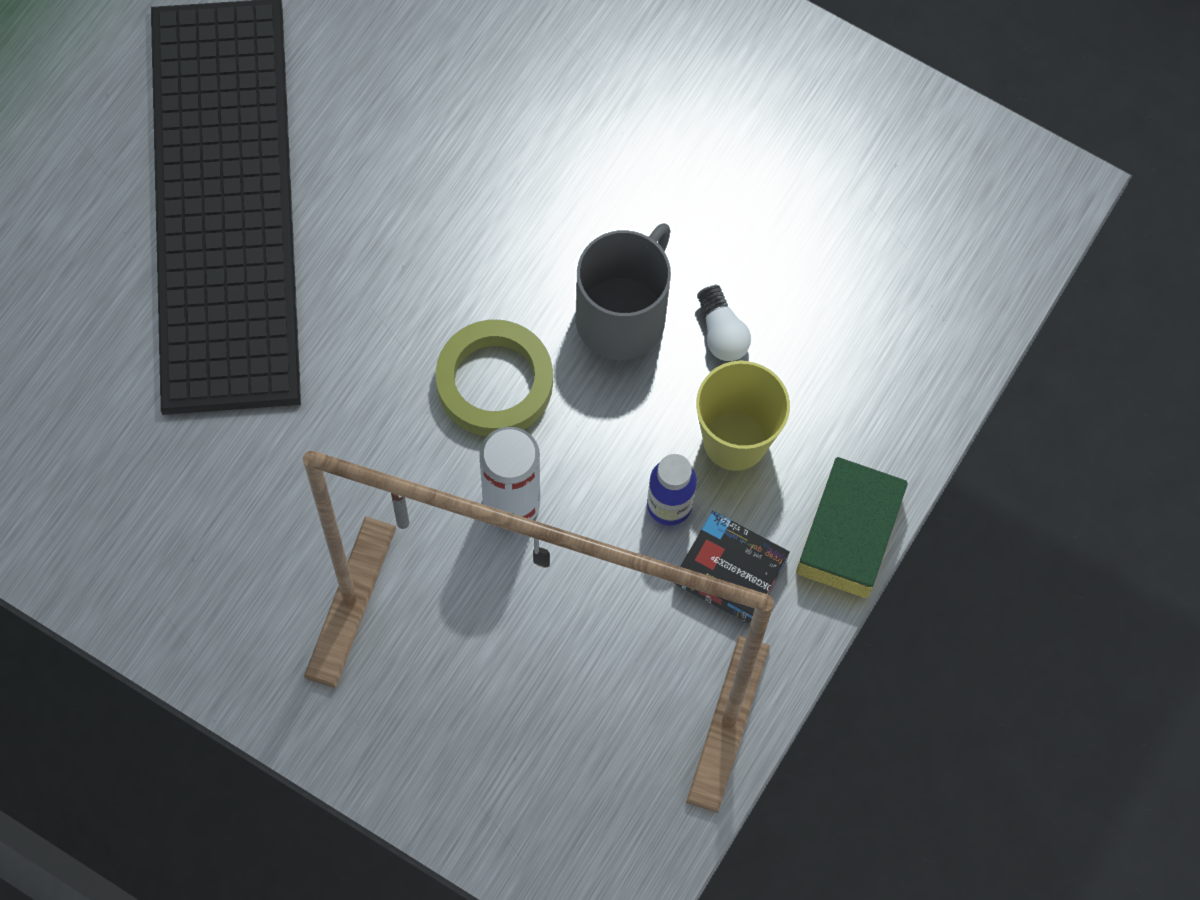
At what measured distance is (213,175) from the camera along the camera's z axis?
2255 mm

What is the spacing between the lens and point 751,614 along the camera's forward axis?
6.890 feet

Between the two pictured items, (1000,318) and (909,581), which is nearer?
(1000,318)

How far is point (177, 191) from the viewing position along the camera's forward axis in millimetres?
2248

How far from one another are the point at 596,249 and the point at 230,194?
0.370m

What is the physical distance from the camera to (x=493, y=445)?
2.040 meters

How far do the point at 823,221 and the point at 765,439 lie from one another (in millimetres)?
240

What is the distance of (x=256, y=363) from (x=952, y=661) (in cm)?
111.5

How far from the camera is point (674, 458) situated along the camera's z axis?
6.830 ft

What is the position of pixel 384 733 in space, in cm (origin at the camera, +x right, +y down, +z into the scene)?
(-19.3, 25.4, 208.5)

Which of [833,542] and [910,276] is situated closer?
[833,542]

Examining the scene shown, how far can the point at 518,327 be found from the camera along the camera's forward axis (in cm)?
219.9

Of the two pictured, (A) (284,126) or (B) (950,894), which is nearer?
(A) (284,126)

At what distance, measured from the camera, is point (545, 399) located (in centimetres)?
217.4

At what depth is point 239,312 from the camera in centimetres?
220.6

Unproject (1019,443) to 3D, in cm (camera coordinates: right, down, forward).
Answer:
(54.5, -0.8, 302.5)

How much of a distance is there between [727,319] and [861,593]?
287mm

